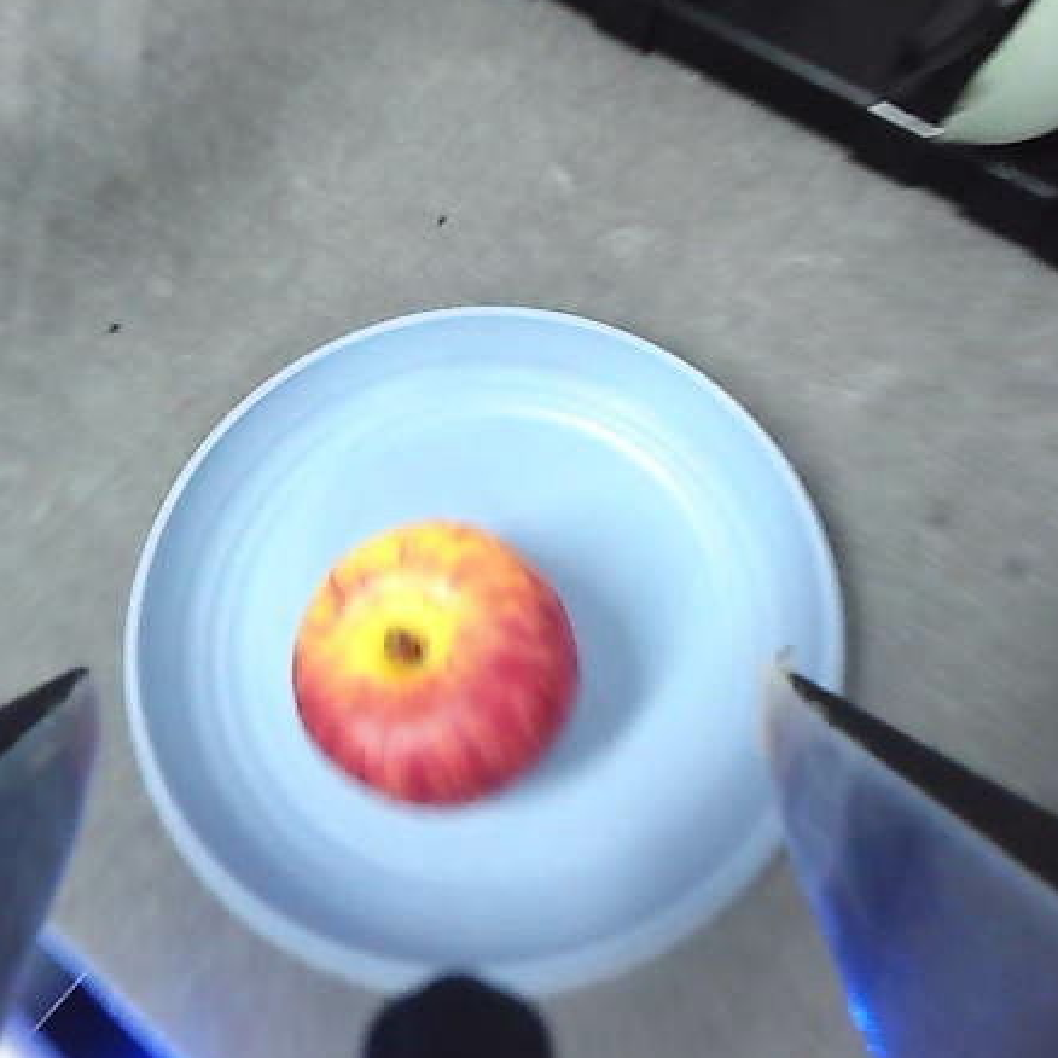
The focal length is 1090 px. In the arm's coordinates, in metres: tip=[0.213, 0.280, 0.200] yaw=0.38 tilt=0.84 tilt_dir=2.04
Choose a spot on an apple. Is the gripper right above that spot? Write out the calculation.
Apple: pixel (436, 653)
Going straight down, the gripper lands at: (498, 885)
Error right in the picture ≈ -0.011 m
Error up in the picture ≈ 0.044 m
Picture right, in the arm's axes = (cos(yaw), sin(yaw)) = (cos(0.38), sin(0.38)) = (0.929, 0.371)
Picture up, in the arm's axes = (-sin(yaw), cos(yaw)) = (-0.371, 0.929)
Move = error right × picture right + error up × picture up = -0.011 × (0.929, 0.371) + 0.044 × (-0.371, 0.929) = (-0.027, 0.037) m
New position = tip + move = (0.213, 0.280) + (-0.027, 0.037) = (0.186, 0.317) m
Length of the move = √((-0.027)² + 0.037²) = 0.046 m
Lined up (within 0.02 m)? 0.046 ≥ 0.02, so no
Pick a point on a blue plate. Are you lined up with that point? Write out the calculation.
Blue plate: pixel (554, 431)
Going straight down, the gripper lands at: (498, 885)
Error right in the picture ≈ 0.020 m
Error up in the picture ≈ 0.137 m
Picture right, in the arm's axes = (cos(yaw), sin(yaw)) = (cos(0.38), sin(0.38)) = (0.929, 0.371)
Picture up, in the arm's axes = (-sin(yaw), cos(yaw)) = (-0.371, 0.929)
Move = error right × picture right + error up × picture up = 0.020 × (0.929, 0.371) + 0.137 × (-0.371, 0.929) = (-0.032, 0.135) m
New position = tip + move = (0.213, 0.280) + (-0.032, 0.135) = (0.181, 0.415) m
Length of the move = √((-0.032)² + 0.135²) = 0.139 m
Lined up (within 0.02 m)? 0.139 ≥ 0.02, so no
